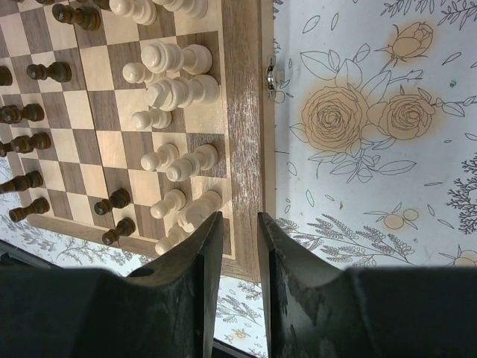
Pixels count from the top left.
> Determine where the dark brown pawn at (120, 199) lies with respect to the gripper's fingertips, reporting x, y, z in millimeters with camera axes x right, y down, z forward.
(-99, -5, 92)
